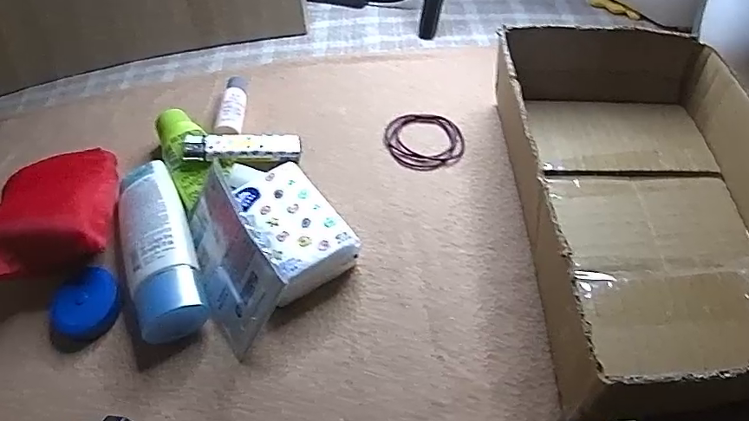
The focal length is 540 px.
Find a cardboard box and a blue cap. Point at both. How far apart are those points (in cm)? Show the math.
Cardboard box: at (691, 267), depth ≈ 28.0 cm
Blue cap: at (171, 307), depth ≈ 27.3 cm
Difference across the image ≈ 30.0 cm
Depth difference = 28.0 − 27.3 = 0.7 cm
Straight-line distance = √(difference across the image² + depth difference²) = √(30.0² + 0.7²) = 30.0 cm
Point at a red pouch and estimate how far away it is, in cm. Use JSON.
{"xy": [50, 220], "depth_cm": 30.1}
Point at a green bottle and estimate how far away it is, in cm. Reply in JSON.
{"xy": [190, 173], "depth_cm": 35.4}
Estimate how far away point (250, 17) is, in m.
0.46
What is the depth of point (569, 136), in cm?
34.9
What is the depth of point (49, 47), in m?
0.47
